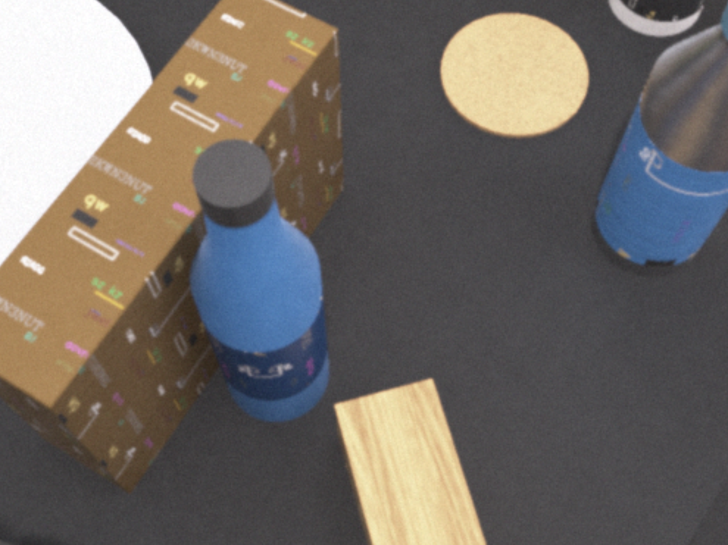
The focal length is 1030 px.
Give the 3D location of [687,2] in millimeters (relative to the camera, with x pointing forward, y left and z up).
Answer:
(670, -212, 177)

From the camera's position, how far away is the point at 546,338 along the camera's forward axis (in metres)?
0.608

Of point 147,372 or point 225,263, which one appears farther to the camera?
point 147,372

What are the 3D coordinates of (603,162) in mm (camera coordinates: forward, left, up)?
(659, -154, 71)

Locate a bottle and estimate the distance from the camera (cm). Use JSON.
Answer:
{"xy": [696, 134], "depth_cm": 49.0}

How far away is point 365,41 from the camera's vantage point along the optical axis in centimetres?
69.8

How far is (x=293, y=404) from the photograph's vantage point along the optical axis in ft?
1.855

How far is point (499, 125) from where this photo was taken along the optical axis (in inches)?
26.19

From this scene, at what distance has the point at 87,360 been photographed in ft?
1.422

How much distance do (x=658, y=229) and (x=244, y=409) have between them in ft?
0.828

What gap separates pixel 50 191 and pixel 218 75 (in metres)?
0.203

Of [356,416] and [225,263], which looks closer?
[225,263]

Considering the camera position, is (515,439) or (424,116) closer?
(515,439)

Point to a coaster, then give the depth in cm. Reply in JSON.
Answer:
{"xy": [514, 75], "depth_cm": 68.2}

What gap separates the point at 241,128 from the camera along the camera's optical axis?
1.572 ft

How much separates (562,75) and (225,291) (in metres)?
0.335

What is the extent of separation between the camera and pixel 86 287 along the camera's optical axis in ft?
1.462

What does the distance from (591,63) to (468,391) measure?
0.249 metres

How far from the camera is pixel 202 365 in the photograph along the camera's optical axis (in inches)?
22.50

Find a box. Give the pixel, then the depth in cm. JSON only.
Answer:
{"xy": [137, 232], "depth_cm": 45.7}
